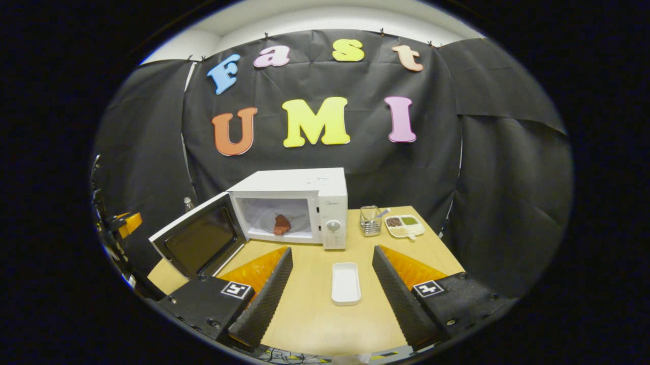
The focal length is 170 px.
Give me the range from the camera to the oblong white dish at 346,282. (Unit: m) Digits only.
0.366
Roughly how far is the divided dish at 404,225 from the surface at 299,196 in the actual scene in m? Digits only.
0.457
camera to the microwave at 304,185 distance pls
(Unit: m) Digits only.
0.517
